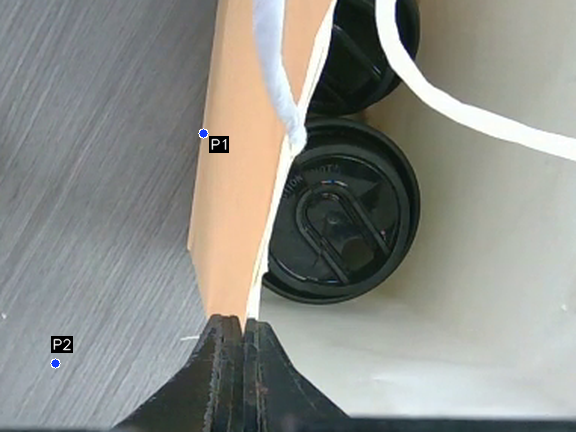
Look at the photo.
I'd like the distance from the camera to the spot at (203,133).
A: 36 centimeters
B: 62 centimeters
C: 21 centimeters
A

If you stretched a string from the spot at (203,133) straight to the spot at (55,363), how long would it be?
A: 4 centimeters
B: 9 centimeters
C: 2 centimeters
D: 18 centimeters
D

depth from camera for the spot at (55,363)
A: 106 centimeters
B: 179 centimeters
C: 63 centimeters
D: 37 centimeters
D

